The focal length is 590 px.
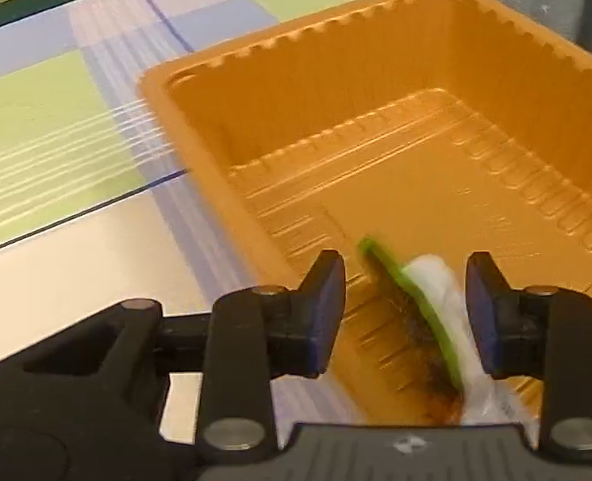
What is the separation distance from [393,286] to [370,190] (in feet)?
0.29

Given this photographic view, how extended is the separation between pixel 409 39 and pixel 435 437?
0.32m

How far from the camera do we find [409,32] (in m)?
0.34

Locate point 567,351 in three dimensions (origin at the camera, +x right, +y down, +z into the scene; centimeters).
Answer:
(3.8, 1.8, 7.9)

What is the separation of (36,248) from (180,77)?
12.1 cm

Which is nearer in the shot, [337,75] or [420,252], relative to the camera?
[420,252]

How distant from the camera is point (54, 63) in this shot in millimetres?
416

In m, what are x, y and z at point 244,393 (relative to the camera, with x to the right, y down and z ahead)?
(-0.007, 0.020, 0.077)

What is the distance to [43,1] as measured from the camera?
468 millimetres

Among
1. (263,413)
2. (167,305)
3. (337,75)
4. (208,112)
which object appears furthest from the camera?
(337,75)

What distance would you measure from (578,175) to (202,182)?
0.20m

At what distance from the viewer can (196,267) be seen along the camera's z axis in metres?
0.29

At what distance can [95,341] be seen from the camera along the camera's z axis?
0.09 meters

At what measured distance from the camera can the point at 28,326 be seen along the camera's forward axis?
27.1 cm

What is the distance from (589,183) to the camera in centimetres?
29.7

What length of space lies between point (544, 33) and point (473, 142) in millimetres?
78

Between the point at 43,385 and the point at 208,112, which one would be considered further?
the point at 208,112

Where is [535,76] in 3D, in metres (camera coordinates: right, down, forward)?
(0.135, -0.091, 0.307)

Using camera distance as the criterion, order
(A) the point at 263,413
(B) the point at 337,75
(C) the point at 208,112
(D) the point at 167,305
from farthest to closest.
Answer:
1. (B) the point at 337,75
2. (C) the point at 208,112
3. (D) the point at 167,305
4. (A) the point at 263,413

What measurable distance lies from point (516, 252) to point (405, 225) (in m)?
0.06

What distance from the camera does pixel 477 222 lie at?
0.30 metres

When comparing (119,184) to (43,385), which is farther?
(119,184)

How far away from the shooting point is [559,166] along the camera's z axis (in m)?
0.31
